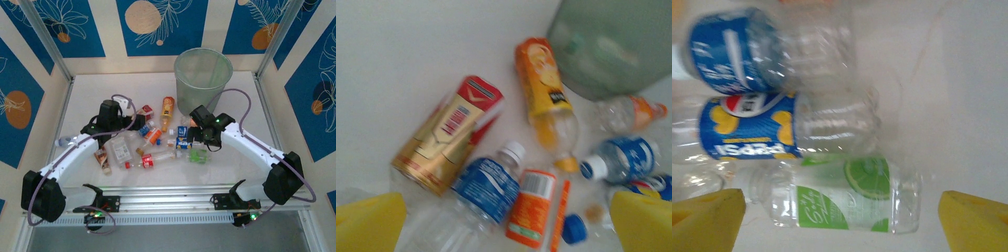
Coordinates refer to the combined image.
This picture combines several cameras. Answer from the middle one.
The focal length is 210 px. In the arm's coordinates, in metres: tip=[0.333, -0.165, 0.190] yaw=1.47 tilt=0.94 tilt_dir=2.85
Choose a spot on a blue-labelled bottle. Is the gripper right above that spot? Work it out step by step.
Blue-labelled bottle: pixel (485, 191)
Where the gripper would land: (476, 216)
Gap right in the image ~ 0.008 m
Gap up in the image ~ 0.023 m
Image right, in the arm's axes = (cos(yaw), sin(yaw)) = (cos(1.47), sin(1.47)) = (0.101, 0.995)
Image up, in the arm's axes = (-sin(yaw), cos(yaw)) = (-0.995, 0.101)
Move = gap right * image right + gap up * image up = 0.008 * (0.101, 0.995) + 0.023 * (-0.995, 0.101) = (-0.022, 0.010) m
Target = tip + move = (0.333, -0.165) + (-0.022, 0.010) = (0.311, -0.155) m
Length of the move = sqrt((-0.022)**2 + 0.010**2) = 0.024 m
Lined up (within 0.02 m)? 0.024 >= 0.02, so no
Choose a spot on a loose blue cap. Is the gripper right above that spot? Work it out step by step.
Loose blue cap: pixel (575, 229)
Where the gripper would land: (476, 216)
Gap right in the image ~ 0.111 m
Gap up in the image ~ -0.012 m
Image right, in the arm's axes = (cos(yaw), sin(yaw)) = (cos(1.47), sin(1.47)) = (0.101, 0.995)
Image up, in the arm's axes = (-sin(yaw), cos(yaw)) = (-0.995, 0.101)
Move = gap right * image right + gap up * image up = 0.111 * (0.101, 0.995) + (-0.012) * (-0.995, 0.101) = (0.023, 0.109) m
Target = tip + move = (0.333, -0.165) + (0.023, 0.109) = (0.356, -0.056) m
Length of the move = sqrt(0.023**2 + 0.109**2) = 0.111 m
Lined up (within 0.02 m)? 0.111 >= 0.02, so no
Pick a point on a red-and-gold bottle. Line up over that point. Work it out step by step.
Red-and-gold bottle: pixel (448, 133)
Where the gripper would land: (476, 216)
Gap right in the image ~ -0.035 m
Gap up in the image ~ 0.079 m
Image right, in the arm's axes = (cos(yaw), sin(yaw)) = (cos(1.47), sin(1.47)) = (0.101, 0.995)
Image up, in the arm's axes = (-sin(yaw), cos(yaw)) = (-0.995, 0.101)
Move = gap right * image right + gap up * image up = -0.035 * (0.101, 0.995) + 0.079 * (-0.995, 0.101) = (-0.082, -0.027) m
Target = tip + move = (0.333, -0.165) + (-0.082, -0.027) = (0.251, -0.192) m
Length of the move = sqrt((-0.082)**2 + (-0.027)**2) = 0.086 m
Lined up to begin with (within 0.02 m)? 0.086 >= 0.02, so no
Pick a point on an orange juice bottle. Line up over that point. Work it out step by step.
Orange juice bottle: pixel (546, 89)
Where the gripper would land: (476, 216)
Gap right in the image ~ 0.084 m
Gap up in the image ~ 0.158 m
Image right, in the arm's axes = (cos(yaw), sin(yaw)) = (cos(1.47), sin(1.47)) = (0.101, 0.995)
Image up, in the arm's axes = (-sin(yaw), cos(yaw)) = (-0.995, 0.101)
Move = gap right * image right + gap up * image up = 0.084 * (0.101, 0.995) + 0.158 * (-0.995, 0.101) = (-0.149, 0.100) m
Target = tip + move = (0.333, -0.165) + (-0.149, 0.100) = (0.184, -0.065) m
Length of the move = sqrt((-0.149)**2 + 0.100**2) = 0.179 m
Lined up to begin with (within 0.02 m)? 0.179 >= 0.02, so no
